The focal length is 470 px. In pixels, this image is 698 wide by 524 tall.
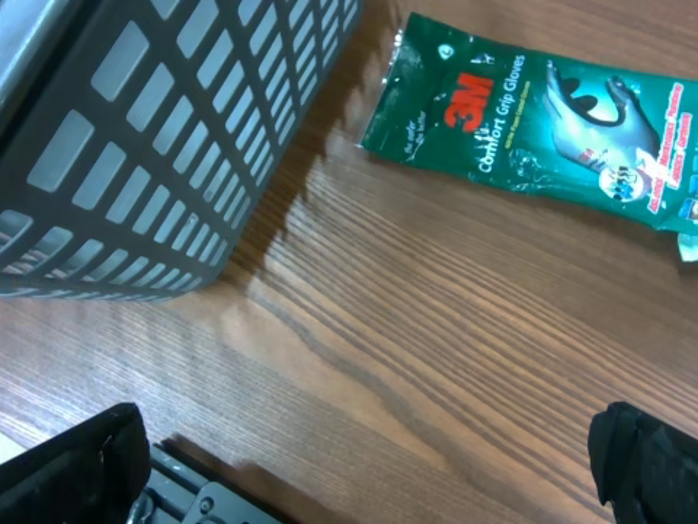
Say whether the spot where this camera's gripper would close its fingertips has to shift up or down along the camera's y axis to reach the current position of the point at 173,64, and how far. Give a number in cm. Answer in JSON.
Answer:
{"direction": "up", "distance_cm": 11.2}

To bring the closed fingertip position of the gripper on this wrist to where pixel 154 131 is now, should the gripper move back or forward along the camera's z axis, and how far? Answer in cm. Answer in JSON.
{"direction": "forward", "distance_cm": 10.5}

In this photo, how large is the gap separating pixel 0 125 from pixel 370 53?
1.152ft

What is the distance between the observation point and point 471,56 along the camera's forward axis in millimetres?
399

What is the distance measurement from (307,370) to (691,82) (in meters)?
0.39

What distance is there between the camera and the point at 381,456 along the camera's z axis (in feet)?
1.15

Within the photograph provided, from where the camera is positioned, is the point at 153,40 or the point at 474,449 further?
the point at 474,449

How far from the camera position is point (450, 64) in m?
0.40

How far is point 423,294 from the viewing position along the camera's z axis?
37.4cm

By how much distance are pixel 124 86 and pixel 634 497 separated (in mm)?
188

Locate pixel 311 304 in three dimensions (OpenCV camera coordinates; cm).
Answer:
(-2.9, 3.4, 38.0)

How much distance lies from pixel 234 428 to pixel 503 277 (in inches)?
9.48

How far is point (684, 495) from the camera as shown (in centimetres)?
7.0

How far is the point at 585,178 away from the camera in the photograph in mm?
358

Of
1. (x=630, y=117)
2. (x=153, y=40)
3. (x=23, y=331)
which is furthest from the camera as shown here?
(x=23, y=331)

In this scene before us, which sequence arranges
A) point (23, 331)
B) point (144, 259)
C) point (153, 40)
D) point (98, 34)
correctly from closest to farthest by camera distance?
point (98, 34), point (153, 40), point (144, 259), point (23, 331)

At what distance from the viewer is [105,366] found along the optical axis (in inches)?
15.14

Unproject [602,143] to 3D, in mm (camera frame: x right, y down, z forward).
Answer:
(202, -94, 363)

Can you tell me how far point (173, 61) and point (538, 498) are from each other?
357mm

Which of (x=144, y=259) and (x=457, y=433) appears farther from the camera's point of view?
(x=457, y=433)

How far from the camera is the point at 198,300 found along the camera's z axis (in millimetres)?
389

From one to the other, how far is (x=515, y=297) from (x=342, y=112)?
0.707 feet

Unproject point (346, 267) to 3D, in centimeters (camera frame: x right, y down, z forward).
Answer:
(-0.1, 0.4, 38.5)

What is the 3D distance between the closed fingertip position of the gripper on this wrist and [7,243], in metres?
0.14

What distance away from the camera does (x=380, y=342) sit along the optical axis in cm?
36.9

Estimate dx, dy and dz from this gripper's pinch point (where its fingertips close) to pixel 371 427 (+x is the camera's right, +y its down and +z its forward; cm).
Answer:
(1.3, 9.1, 26.2)

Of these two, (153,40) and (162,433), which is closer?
(153,40)
